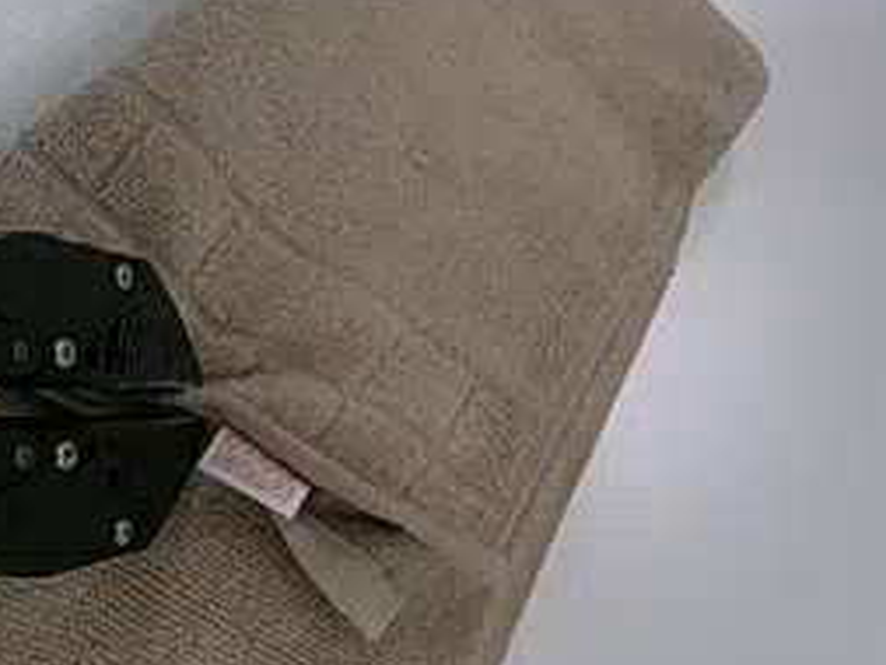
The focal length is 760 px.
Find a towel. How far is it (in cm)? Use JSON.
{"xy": [397, 162], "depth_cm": 24.3}
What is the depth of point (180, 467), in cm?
17.6
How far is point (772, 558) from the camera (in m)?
0.31
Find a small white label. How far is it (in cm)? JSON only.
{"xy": [236, 463], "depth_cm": 19.5}
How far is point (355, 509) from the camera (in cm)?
20.9
